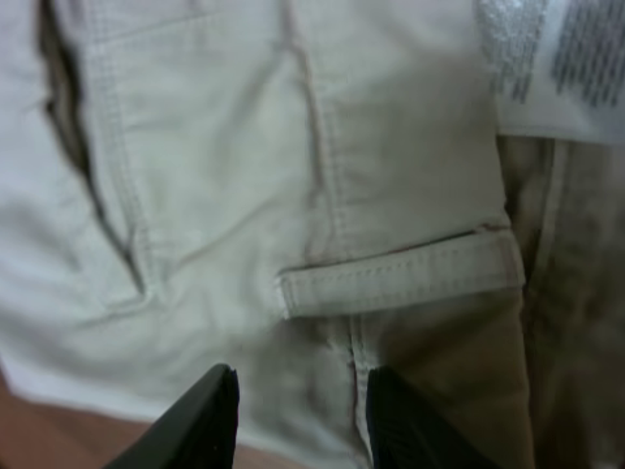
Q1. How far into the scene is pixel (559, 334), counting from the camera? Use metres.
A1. 0.130 m

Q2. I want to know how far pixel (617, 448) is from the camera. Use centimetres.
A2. 13.1 cm

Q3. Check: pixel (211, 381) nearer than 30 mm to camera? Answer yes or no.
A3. no

